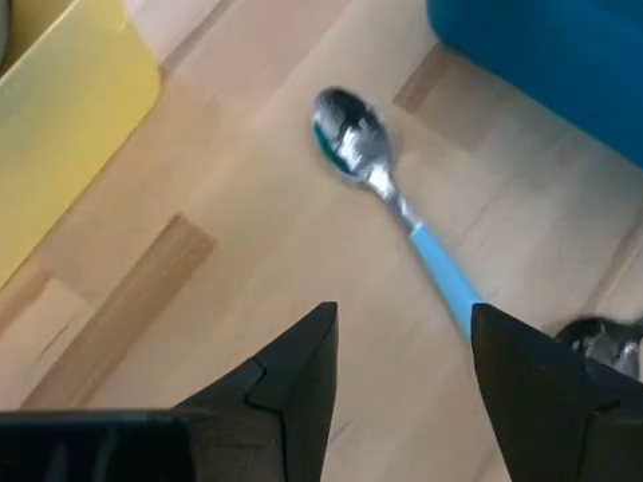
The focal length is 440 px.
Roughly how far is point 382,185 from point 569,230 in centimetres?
8.2

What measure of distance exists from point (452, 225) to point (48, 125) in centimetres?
15.2

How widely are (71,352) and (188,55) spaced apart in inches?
5.42

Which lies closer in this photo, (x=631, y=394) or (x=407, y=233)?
(x=631, y=394)

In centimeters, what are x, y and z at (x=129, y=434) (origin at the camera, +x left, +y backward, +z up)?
(1.5, -3.6, -1.6)

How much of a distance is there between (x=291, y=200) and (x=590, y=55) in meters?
0.124

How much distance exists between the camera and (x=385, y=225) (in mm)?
183

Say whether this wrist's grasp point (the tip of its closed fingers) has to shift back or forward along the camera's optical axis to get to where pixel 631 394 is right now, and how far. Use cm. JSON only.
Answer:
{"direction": "back", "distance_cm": 5.0}

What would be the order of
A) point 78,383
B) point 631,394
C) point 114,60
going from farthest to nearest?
point 78,383
point 114,60
point 631,394

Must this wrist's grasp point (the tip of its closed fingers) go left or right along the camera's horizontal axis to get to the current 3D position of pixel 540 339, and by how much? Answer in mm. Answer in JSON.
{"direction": "right", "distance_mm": 20}

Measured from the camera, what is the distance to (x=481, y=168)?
0.183m

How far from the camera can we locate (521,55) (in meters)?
0.163

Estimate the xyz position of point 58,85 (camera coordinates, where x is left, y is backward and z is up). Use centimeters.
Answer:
(8.4, -14.8, 5.0)

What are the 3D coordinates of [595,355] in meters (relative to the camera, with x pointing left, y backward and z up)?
(-0.100, -0.148, -0.042)

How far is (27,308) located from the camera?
19.3 cm

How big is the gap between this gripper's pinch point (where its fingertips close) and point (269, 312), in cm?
8.7

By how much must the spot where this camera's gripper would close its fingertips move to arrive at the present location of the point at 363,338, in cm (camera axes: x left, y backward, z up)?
(0.4, -7.0, -2.0)

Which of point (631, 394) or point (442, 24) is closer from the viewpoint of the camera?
point (631, 394)

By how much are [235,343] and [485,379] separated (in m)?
0.116

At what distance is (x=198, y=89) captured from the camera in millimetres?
201

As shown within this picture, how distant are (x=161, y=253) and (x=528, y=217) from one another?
6.17 inches

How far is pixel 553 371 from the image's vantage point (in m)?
0.066

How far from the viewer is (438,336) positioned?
0.174 m

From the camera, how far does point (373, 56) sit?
0.641ft

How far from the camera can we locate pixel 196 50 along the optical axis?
20.4cm

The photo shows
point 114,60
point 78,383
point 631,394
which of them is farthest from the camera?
point 78,383
